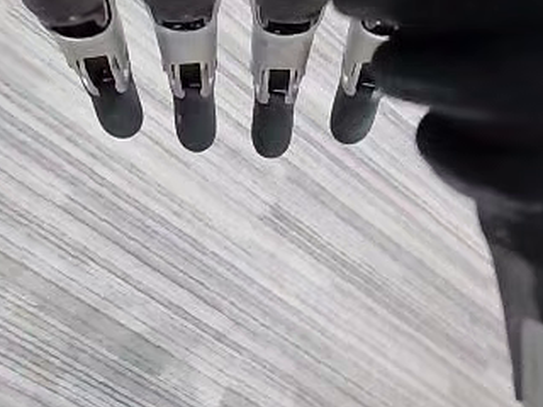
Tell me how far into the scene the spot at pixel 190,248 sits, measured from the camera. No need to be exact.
Its depth is about 62 centimetres.
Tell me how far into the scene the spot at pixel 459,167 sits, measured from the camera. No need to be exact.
Its depth is about 7 centimetres.
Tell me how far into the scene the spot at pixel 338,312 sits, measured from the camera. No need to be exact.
Its depth is about 68 centimetres.
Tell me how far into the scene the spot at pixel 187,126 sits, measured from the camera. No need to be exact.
Its depth is about 18 centimetres.
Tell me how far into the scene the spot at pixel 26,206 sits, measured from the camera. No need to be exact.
Its depth is about 56 centimetres.
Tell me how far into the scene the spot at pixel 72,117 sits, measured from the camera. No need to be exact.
Its depth is about 60 centimetres.
